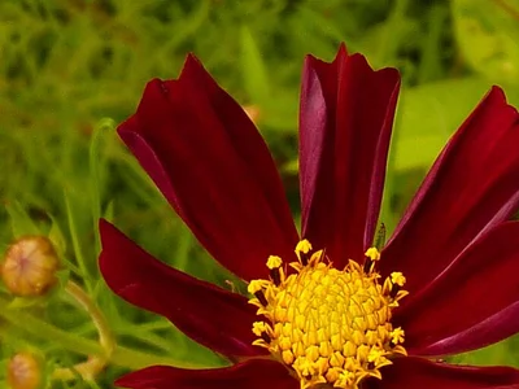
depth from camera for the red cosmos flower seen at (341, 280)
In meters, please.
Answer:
0.189
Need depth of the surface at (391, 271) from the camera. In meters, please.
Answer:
0.194
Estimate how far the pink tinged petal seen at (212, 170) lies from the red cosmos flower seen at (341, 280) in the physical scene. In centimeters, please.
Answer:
2.1
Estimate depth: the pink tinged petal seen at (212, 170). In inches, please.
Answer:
7.3
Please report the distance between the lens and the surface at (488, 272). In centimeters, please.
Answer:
18.2
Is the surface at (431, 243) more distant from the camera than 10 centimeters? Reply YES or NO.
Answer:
YES
